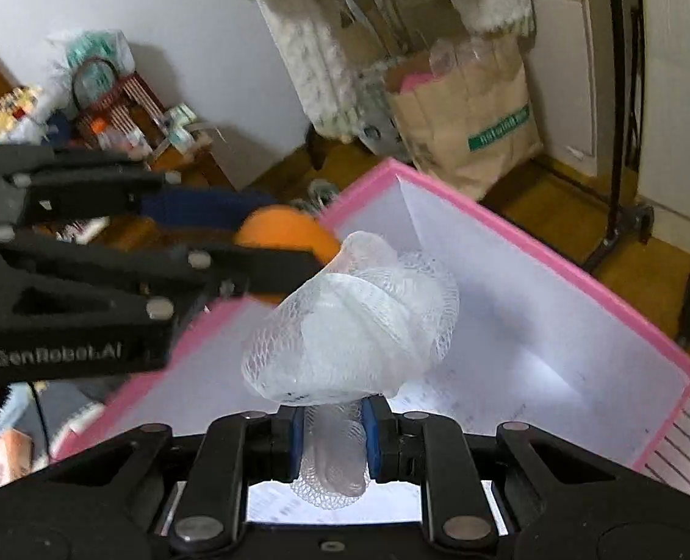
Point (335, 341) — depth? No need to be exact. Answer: around 0.13 meters
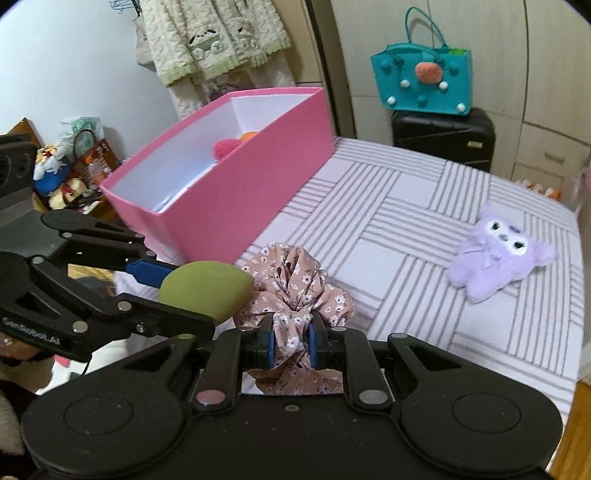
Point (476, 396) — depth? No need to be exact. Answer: around 0.05 meters
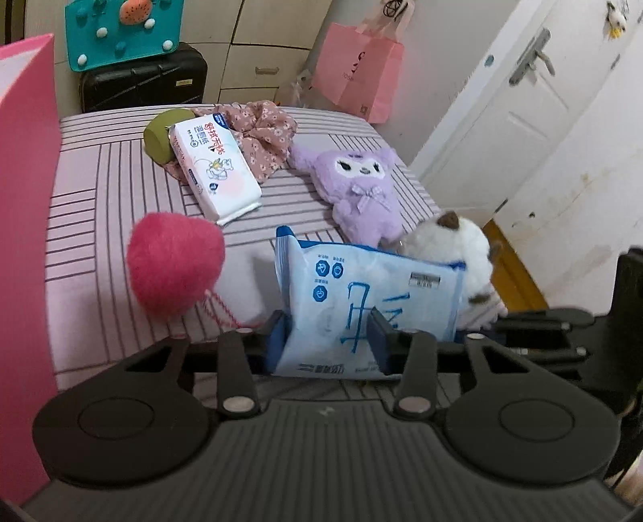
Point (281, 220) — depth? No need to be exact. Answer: around 0.23 meters
